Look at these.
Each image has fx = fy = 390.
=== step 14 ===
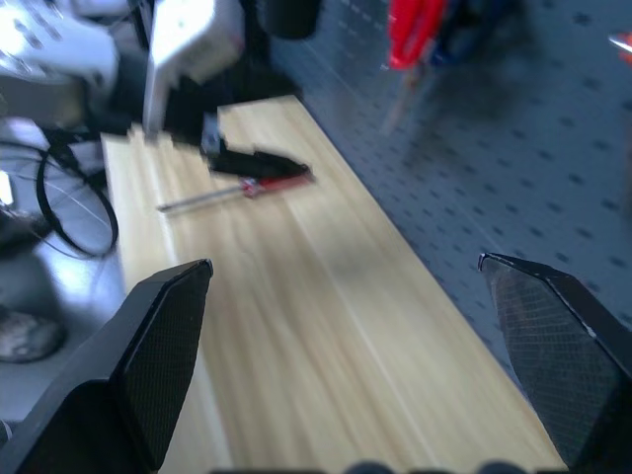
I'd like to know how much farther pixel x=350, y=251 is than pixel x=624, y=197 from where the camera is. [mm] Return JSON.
{"result_mm": 205}
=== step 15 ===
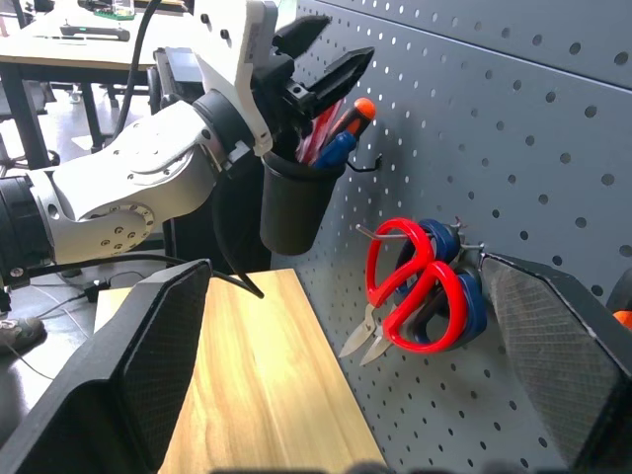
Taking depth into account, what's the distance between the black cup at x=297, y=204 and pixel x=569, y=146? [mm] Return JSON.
{"result_mm": 220}
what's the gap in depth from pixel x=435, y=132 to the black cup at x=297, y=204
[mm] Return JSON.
{"result_mm": 78}
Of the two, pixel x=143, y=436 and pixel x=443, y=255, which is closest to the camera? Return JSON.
{"result": "pixel x=143, y=436"}
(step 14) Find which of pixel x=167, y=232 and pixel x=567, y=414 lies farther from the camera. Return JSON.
{"result": "pixel x=167, y=232"}
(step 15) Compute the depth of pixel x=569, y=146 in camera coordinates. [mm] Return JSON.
{"result_mm": 189}
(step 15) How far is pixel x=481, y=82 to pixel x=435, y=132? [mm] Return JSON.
{"result_mm": 50}
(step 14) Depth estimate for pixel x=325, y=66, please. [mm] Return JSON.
{"result_mm": 504}
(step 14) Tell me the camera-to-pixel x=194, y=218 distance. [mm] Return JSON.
{"result_mm": 429}
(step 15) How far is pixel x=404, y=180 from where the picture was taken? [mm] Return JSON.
{"result_mm": 321}
